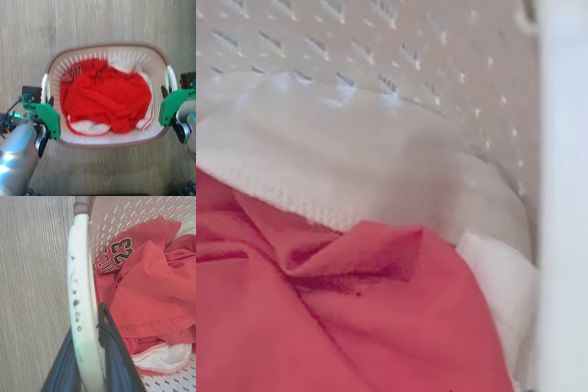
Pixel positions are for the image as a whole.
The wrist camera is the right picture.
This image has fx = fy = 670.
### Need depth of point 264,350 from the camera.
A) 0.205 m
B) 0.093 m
A)

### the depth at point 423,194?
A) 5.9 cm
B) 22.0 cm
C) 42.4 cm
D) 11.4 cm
B)

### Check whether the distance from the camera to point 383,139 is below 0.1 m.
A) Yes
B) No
B)

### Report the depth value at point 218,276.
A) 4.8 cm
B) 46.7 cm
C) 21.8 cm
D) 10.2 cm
C)

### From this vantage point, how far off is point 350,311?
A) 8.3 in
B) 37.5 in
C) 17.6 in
A)

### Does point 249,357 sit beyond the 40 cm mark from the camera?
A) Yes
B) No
B)

